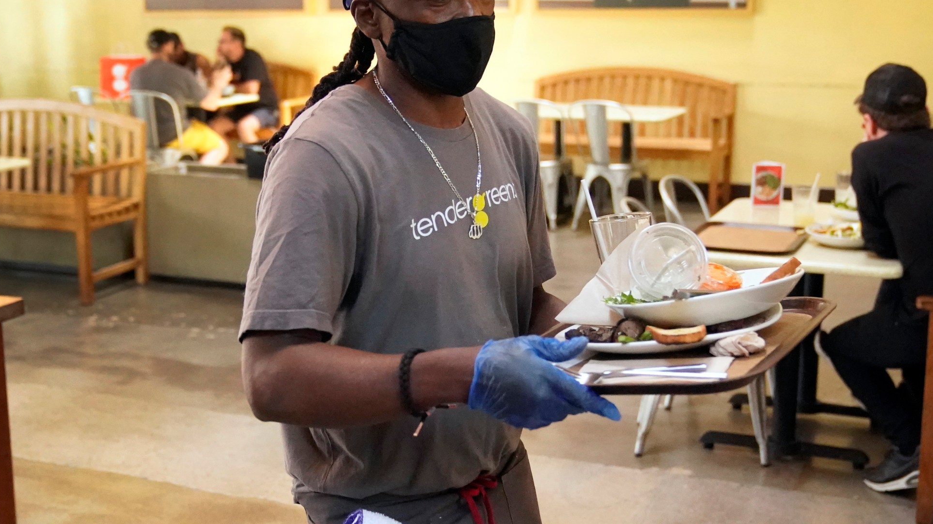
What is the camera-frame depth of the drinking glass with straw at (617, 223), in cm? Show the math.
Edge pixels: (588, 191), (602, 262)
True size parallel to the image plane: about 10.4 cm
Size in the image = sqrt((602 - 588)^2 + (262 - 191)^2) = 72 px
Focal length: about 980 px
Distance = focal length * true size / size in the image = 980 * 10.4 / 72 = 141.6 cm
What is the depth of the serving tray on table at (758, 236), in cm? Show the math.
Edge pixels: (697, 231), (807, 238)
True size parallel to the image plane: about 34.9 cm
Size in the image = sqrt((807 - 697)^2 + (238 - 231)^2) = 110 px
Distance = focal length * true size / size in the image = 980 * 34.9 / 110 = 310.9 cm
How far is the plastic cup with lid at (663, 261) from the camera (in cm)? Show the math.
Edge pixels: (628, 262), (708, 262)
True size parallel to the image plane: about 10.5 cm
Size in the image = 708 - 628 = 80 px
Distance = focal length * true size / size in the image = 980 * 10.5 / 80 = 128.6 cm
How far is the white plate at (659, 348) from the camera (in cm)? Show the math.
Edge pixels: (556, 338), (782, 314)
True size parallel to the image plane: about 26.2 cm
Size in the image = sqrt((782 - 556)^2 + (338 - 314)^2) = 227 px
Distance = focal length * true size / size in the image = 980 * 26.2 / 227 = 113.1 cm
